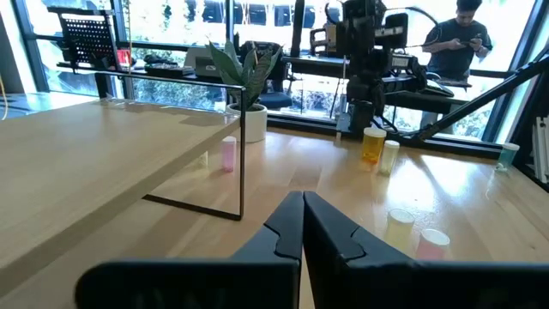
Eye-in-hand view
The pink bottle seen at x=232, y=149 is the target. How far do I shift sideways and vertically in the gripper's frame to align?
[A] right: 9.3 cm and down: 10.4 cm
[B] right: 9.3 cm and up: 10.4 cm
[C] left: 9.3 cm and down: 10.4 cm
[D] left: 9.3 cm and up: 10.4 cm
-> [C]
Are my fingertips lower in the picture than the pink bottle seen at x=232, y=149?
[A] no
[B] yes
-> [B]
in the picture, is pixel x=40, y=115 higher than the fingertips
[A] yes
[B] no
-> [A]
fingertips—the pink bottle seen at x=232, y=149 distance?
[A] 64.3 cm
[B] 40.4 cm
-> [B]
